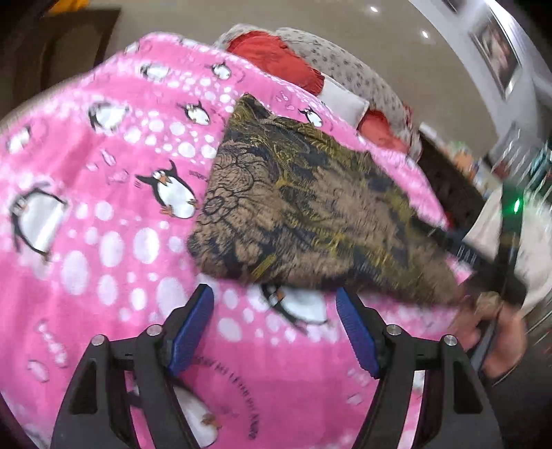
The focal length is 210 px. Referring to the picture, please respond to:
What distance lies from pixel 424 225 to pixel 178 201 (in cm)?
26.3

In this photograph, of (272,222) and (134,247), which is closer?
(134,247)

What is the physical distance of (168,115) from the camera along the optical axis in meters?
0.187

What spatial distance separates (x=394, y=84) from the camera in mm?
1017

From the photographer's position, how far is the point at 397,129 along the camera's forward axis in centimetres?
99.0

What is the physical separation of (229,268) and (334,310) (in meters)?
0.084

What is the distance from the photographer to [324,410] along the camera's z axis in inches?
3.60

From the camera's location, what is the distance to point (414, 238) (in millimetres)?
308

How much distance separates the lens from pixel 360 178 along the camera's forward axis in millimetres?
314

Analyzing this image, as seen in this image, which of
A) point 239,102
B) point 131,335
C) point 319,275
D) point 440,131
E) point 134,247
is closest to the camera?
point 131,335

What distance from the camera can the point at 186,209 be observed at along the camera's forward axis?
0.455 ft

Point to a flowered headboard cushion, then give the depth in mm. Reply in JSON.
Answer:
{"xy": [345, 69], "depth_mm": 782}

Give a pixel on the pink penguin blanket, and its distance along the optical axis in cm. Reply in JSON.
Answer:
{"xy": [103, 225], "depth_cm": 9.7}

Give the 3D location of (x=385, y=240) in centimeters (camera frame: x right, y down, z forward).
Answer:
(12.3, 0.9, 21.5)

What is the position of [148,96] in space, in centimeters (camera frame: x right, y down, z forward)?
(-15.5, -16.4, 18.4)

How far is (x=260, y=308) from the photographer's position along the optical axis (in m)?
0.122

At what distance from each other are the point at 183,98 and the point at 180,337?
0.273m

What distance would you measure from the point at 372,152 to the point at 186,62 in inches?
16.60

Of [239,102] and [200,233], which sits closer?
[200,233]
